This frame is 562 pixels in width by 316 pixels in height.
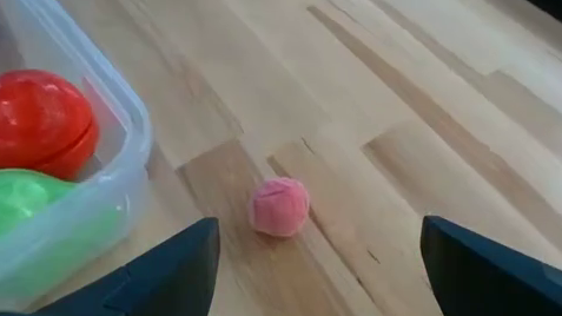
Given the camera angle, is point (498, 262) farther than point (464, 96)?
No

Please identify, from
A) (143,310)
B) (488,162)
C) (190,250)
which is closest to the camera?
(143,310)

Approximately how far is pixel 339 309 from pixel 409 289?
0.109 feet

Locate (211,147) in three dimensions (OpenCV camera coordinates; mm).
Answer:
(-37, -5, 208)

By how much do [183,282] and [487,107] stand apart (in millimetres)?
211

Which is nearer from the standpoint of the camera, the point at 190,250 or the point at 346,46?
the point at 190,250

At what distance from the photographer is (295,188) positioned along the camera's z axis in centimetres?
17.2

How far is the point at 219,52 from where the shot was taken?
0.246 meters

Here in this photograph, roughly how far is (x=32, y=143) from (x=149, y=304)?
13.4cm

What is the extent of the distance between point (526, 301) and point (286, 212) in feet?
0.367

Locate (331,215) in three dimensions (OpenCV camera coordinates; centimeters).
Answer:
(2.5, 2.8, 18.8)

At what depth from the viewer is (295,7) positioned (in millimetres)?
270

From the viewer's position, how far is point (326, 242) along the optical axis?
181 millimetres

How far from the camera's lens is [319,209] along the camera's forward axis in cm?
18.9

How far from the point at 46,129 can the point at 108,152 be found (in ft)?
0.117

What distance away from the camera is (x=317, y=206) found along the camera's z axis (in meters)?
0.190

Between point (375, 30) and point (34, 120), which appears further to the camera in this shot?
point (375, 30)

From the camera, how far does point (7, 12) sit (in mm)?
262

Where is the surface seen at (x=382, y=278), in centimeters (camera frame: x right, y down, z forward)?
(4.6, 5.5, 17.2)

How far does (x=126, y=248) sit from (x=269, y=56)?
141 millimetres

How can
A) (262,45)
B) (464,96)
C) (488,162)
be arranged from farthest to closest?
(262,45), (464,96), (488,162)

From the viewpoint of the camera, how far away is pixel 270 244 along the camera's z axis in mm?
180

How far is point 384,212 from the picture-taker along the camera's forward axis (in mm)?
189
